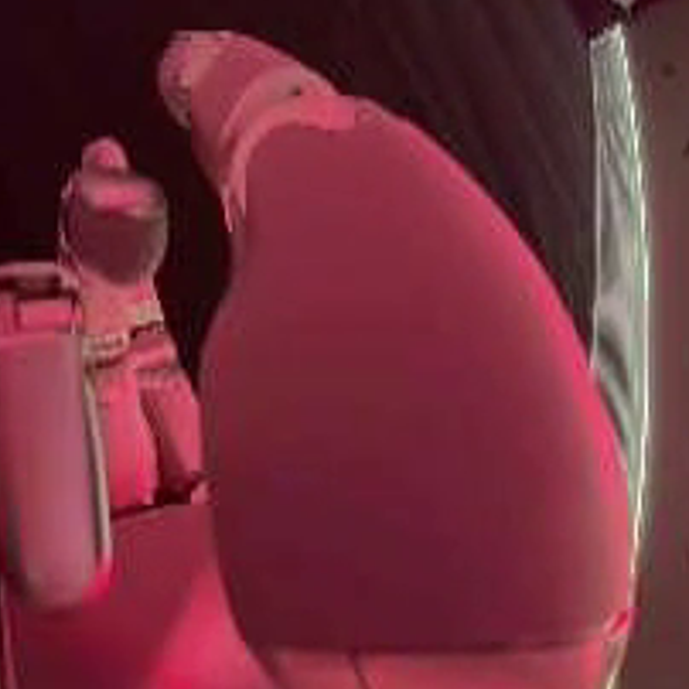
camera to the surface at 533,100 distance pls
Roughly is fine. The depth is 1.64 m.
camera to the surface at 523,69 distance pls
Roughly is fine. The depth is 1.58 m.
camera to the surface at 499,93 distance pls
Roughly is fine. The depth is 1.37 m.
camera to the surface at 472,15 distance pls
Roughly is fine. The depth is 1.27 m.
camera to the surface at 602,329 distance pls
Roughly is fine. The depth is 2.02 m.
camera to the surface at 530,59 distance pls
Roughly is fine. The depth is 1.68 m.
